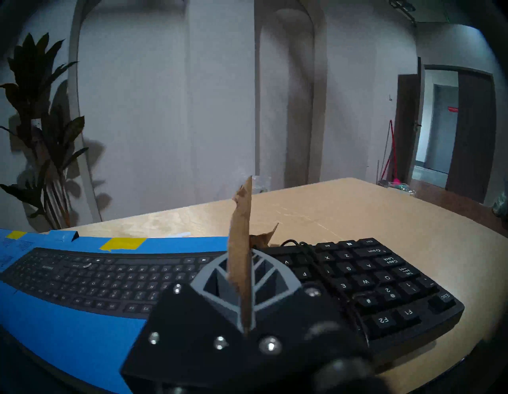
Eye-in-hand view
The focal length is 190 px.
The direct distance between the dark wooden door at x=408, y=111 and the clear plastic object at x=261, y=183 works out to 306.9 centimeters.
